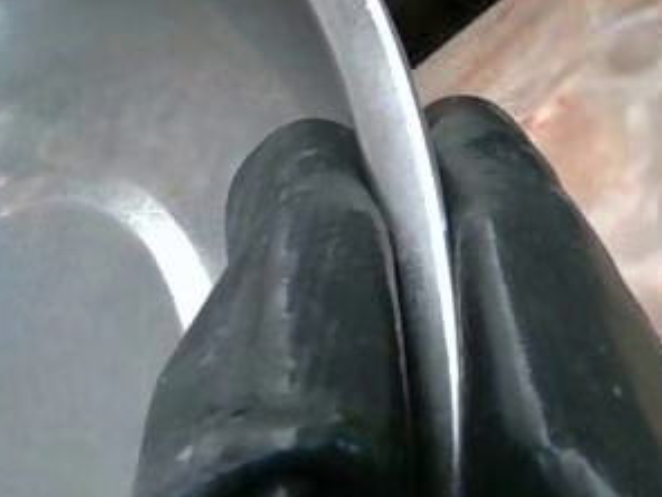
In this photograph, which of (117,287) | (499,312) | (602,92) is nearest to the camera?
(499,312)

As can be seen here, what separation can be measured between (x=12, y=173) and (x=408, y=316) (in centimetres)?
12.0

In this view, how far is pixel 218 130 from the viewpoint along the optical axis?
0.13 metres

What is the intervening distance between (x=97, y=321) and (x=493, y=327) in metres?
0.09

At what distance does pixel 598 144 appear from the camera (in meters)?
0.45

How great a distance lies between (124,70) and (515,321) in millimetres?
102

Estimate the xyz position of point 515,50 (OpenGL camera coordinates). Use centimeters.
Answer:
(12.7, 13.6, -61.9)

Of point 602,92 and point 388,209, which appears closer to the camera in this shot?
point 388,209

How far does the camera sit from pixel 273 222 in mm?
71

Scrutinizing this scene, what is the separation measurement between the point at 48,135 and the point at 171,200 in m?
0.04

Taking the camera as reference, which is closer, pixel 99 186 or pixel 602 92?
pixel 99 186

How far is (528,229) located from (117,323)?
8.5 cm

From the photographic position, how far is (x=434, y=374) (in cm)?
6.5

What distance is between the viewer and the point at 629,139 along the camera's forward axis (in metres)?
0.43

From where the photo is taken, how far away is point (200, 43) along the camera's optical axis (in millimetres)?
131

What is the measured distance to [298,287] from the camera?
0.06m

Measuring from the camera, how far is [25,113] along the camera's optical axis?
0.17 metres

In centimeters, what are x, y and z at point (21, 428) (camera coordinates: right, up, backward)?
(-5.0, -2.9, -14.7)

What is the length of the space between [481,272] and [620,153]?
38.7 cm

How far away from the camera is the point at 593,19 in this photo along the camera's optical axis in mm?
546

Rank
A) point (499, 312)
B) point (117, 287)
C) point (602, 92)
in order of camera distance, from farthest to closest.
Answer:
point (602, 92) > point (117, 287) > point (499, 312)

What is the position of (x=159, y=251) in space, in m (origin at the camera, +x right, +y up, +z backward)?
(-0.025, -0.001, -0.137)

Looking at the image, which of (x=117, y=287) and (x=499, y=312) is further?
(x=117, y=287)
